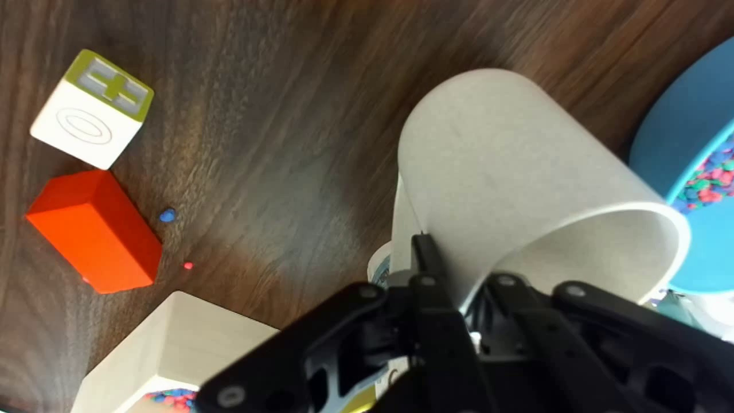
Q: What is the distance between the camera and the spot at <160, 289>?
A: About 28.5 cm.
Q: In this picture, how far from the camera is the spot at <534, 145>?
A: About 14.5 cm.
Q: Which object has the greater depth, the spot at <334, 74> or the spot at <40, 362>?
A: The spot at <40, 362>.
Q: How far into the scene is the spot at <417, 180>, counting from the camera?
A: About 17.6 cm.
